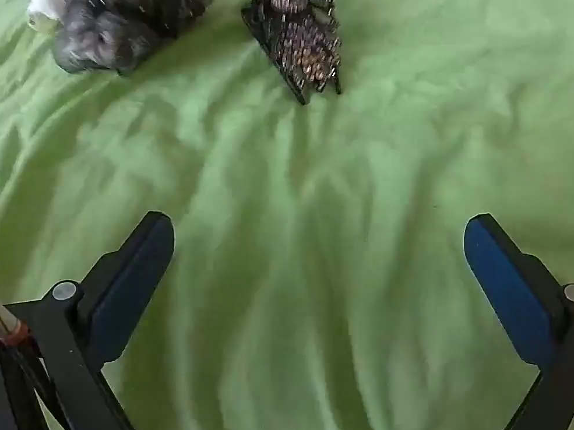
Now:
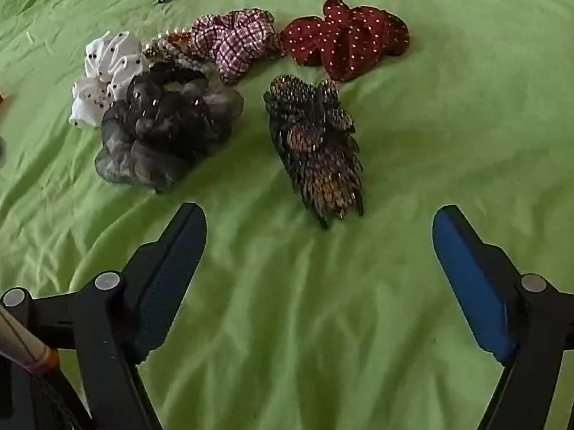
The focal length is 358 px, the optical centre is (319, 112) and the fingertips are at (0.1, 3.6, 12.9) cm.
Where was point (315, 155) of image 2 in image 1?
[295, 26]
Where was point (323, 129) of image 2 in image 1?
out of view
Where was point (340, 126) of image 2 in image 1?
[322, 0]
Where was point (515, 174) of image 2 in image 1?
[486, 69]
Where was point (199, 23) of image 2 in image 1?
out of view
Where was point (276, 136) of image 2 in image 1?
[255, 10]
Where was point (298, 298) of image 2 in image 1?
[284, 164]
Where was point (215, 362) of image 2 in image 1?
[189, 249]
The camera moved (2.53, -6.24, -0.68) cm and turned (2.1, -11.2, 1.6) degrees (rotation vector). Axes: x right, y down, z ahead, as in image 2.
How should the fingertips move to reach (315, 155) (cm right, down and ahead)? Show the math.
Match in image 1: (295, 26)
Lens distortion: small
Corrected for the turn = (295, 26) rotated by (-2.1, 11.2, -1.6) degrees = (363, 39)
Parallax in y = 39 − 155 = -116 px
Pixels from centre = 39 − 112 = -73 px
Depth = (focal length × move down − pixels from centre × move ahead) / parallax = (358 × (-6.24) − (-73) × (-0.68)) / (-116) = (-2233.92 − 49.64) / (-116) = -2283.56 / (-116) = 19.7 cm
Right of the camera = (x − centre x) × depth / focal length = (315 − 319) × 19.7 / 358 = -0.2 cm
Down from the camera = (y − centre y) × depth / focal length = (155 − 112) × 19.7 / 358 = 2.4 cm
From the fingertips = (right, down, depth) − fingertips = (-0.2, 2.4, 19.7) − (0.1, 3.6, 12.9) = (-0.3, -1.2, 6.8) cm
Would the fingertips close on that exact spot? no
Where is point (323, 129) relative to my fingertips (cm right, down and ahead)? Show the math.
Match in image 1: out of view, so can't triangulate
Estimated depth ≈ 19.1 cm
Right of the camera = (x − centre x) × depth / focal length = (323 − 319) × 19.1 / 358 = 0.2 cm
Down from the camera = (y − centre y) × depth / focal length = (129 − 112) × 19.1 / 358 = 0.9 cm
From the fingertips = (right, down, depth) − fingertips = (0.2, 0.9, 19.1) − (0.1, 3.6, 12.9) = (0.1, -2.7, 6.2) cm
Would the fingertips close on that exact spot? no
